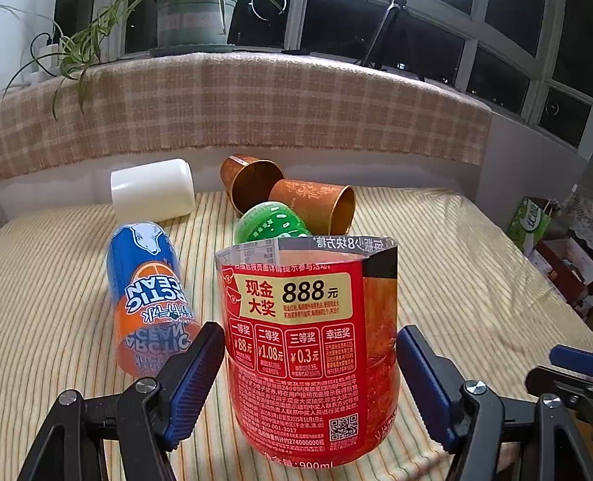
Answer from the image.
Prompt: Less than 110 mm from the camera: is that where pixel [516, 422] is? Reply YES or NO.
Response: YES

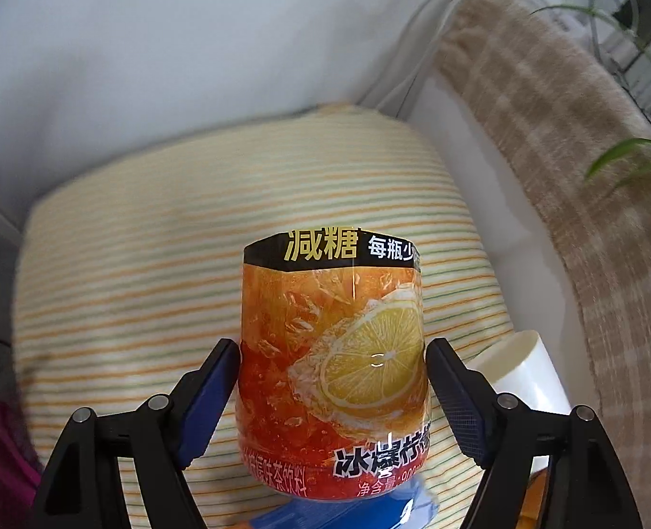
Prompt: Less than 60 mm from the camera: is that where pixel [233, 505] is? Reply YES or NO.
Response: NO

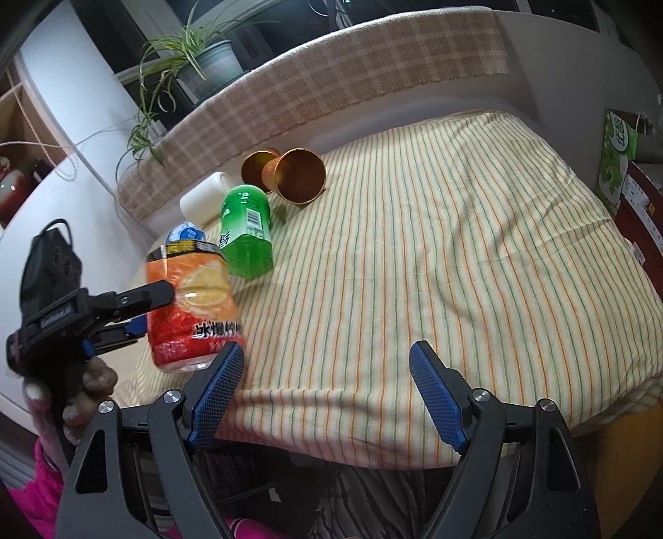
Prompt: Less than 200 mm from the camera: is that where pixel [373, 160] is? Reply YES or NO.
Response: NO

